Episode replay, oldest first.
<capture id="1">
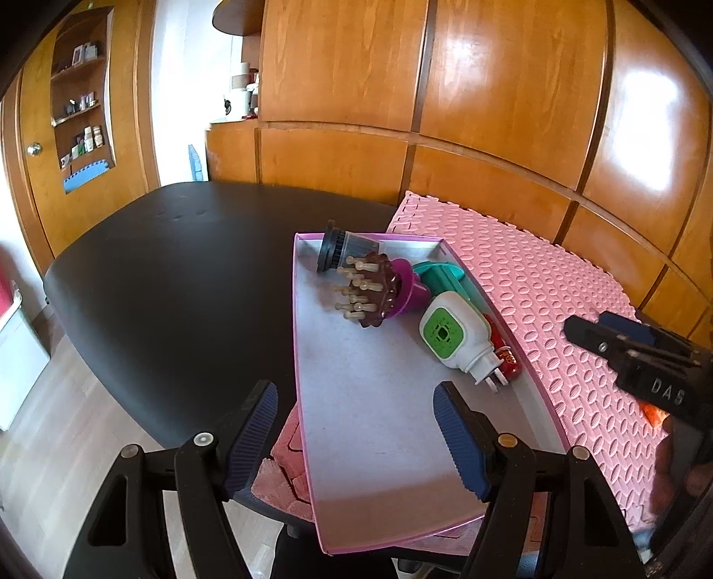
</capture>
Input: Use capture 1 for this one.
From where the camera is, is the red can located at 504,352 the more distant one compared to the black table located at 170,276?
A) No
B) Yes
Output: A
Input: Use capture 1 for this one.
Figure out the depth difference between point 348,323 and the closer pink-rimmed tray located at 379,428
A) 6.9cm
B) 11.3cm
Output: A
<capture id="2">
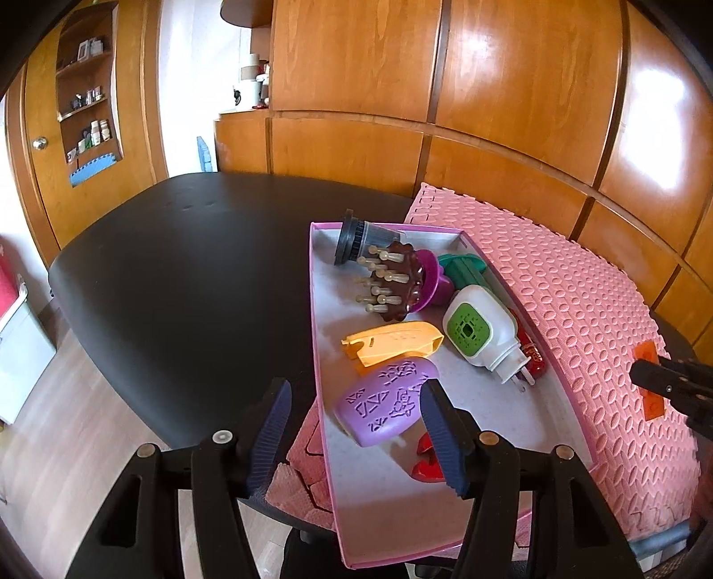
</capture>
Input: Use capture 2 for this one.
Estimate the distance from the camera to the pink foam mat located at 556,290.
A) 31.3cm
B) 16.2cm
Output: A
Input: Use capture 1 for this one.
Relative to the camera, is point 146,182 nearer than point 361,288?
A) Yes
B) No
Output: B
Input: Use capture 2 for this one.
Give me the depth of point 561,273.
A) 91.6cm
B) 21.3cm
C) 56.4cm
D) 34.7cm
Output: D
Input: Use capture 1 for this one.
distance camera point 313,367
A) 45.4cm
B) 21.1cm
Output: B
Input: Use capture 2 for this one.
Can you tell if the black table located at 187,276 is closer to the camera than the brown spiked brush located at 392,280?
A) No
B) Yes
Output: A
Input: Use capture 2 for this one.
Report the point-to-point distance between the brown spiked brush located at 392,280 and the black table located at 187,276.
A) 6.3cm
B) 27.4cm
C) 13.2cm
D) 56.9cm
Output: B
